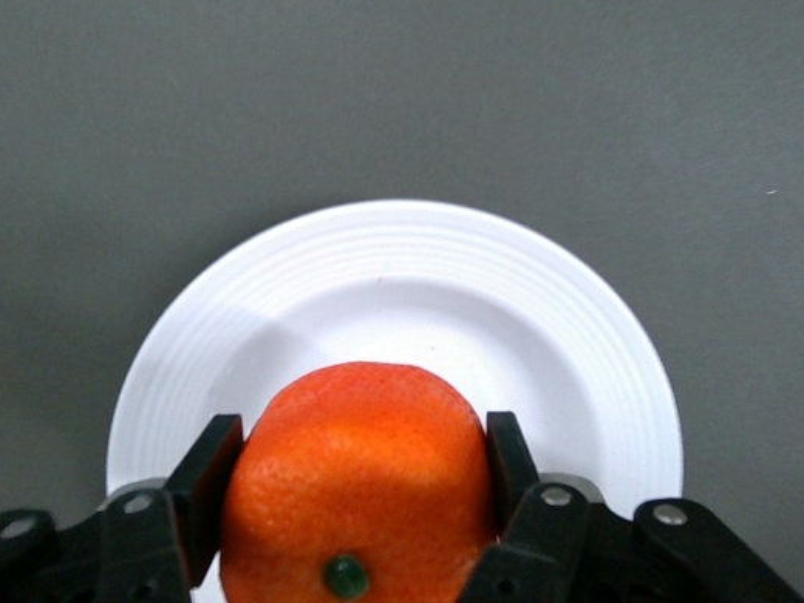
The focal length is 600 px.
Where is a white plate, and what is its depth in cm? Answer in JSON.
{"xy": [449, 289], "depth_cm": 23.1}
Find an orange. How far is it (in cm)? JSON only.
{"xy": [359, 490], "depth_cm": 12.3}
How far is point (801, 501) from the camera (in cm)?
27.8
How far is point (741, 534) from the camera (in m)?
0.278
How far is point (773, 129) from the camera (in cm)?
25.7
